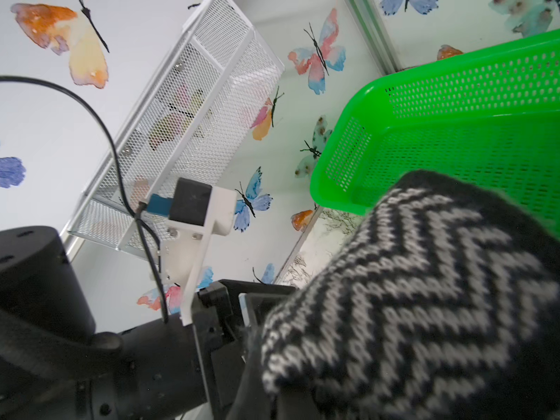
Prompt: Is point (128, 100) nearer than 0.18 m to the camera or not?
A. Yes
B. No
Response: B.

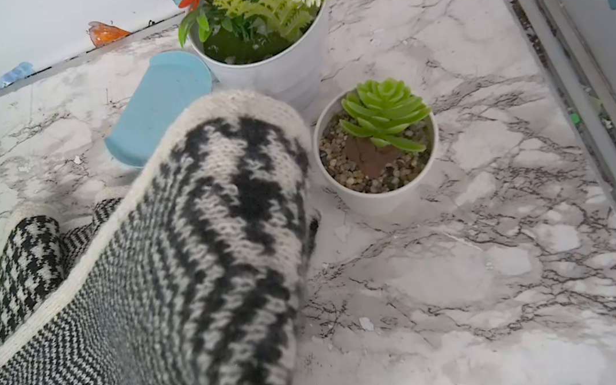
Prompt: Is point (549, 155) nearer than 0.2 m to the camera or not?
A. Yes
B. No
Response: B.

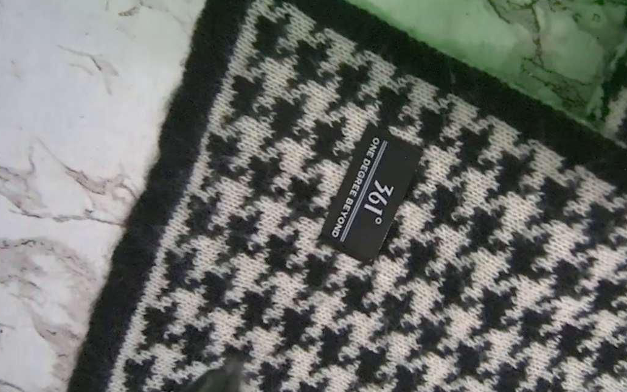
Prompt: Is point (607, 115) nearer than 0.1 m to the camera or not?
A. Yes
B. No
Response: B.

